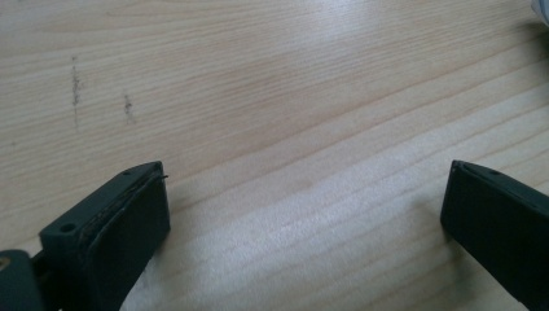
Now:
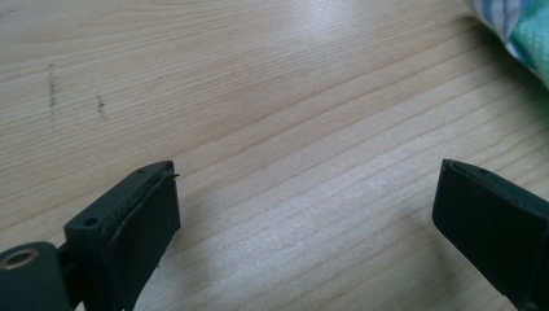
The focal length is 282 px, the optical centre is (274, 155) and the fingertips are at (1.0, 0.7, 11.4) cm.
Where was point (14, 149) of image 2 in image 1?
[35, 151]
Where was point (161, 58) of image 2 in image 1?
[193, 56]
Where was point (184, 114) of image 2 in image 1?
[220, 120]
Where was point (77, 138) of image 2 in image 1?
[102, 141]
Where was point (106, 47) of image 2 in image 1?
[134, 41]
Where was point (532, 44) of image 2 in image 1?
out of view
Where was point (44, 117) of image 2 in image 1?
[67, 116]
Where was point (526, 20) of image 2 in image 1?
out of view
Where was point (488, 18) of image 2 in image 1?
out of view
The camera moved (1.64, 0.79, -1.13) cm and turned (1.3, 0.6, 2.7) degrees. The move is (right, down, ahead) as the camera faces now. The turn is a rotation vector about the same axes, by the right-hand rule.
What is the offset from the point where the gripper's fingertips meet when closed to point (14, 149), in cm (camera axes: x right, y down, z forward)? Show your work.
Match in image 1: (35, 151)
Lens distortion: small
Corrected for the turn = (35, 151) rotated by (-1.3, -0.6, -2.7) degrees = (30, 169)
Parallax in y = 169 - 149 = 20 px
Pixels from centre = 169 - 155 = 14 px
Depth = (focal length * move down - pixels from centre * move ahead) / parallax = (282 * 0.79 - 14 * (-1.13)) / 20 = (222.78 - (-15.82)) / 20 = 238.6 / 20 = 11.9 cm
Right of the camera = (x - centre x) * depth / focal length = (14 - 274) * 11.9 / 282 = -11.0 cm
Down from the camera = (y - centre y) * depth / focal length = (149 - 155) * 11.9 / 282 = -0.3 cm
From the fingertips = (right, down, depth) - fingertips = (-11.0, -0.3, 11.9) - (1.0, 0.7, 11.4) = (-12.0, -1.0, 0.5) cm
If I closed now, would that point be between the fingertips? no
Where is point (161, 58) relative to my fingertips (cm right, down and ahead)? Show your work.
Match in image 1: (193, 56)
Lens distortion: small
Corrected for the turn = (193, 56) rotated by (-1.3, -0.6, -2.7) degrees = (186, 67)
Parallax in x = 186 - 161 = 25 px
Pixels from centre = 186 - 274 = -88 px
Depth = (focal length * move right - pixels from centre * move ahead) / parallax = (282 * 1.64 - (-88) * (-1.13)) / 25 = (462.48 - 99.44) / 25 = 363.04 / 25 = 14.5 cm
Right of the camera = (x - centre x) * depth / focal length = (161 - 274) * 14.5 / 282 = -5.8 cm
Down from the camera = (y - centre y) * depth / focal length = (58 - 155) * 14.5 / 282 = -5.0 cm
From the fingertips = (right, down, depth) - fingertips = (-5.8, -5.0, 14.5) - (1.0, 0.7, 11.4) = (-6.8, -5.7, 3.1) cm
If I closed now, would that point be between the fingertips? no
